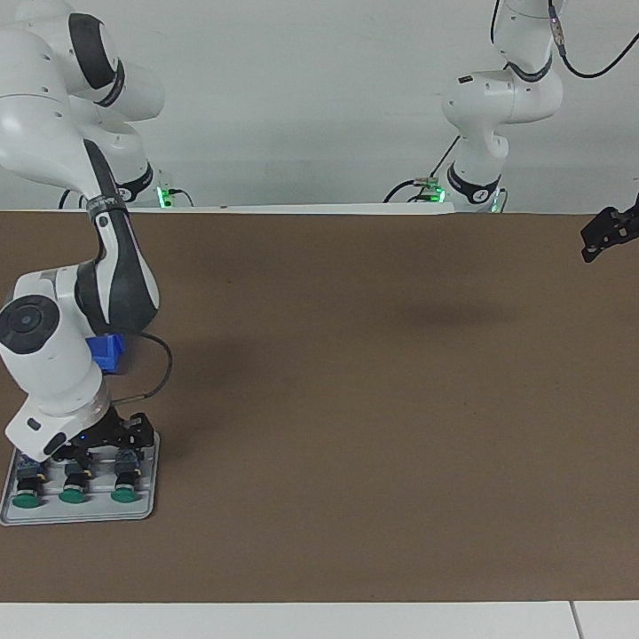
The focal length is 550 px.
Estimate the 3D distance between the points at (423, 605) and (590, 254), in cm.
55.2
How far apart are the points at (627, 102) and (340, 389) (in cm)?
149.9
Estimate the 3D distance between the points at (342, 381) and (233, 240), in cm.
41.1
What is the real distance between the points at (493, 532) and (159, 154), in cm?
154.9
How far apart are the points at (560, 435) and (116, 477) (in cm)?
74.3
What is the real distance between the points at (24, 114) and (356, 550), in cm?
75.0
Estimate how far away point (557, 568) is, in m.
0.81
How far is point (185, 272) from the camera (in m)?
1.14
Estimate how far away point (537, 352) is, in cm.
103.1
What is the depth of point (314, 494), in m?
0.88
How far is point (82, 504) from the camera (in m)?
0.85
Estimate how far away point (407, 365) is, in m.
1.02
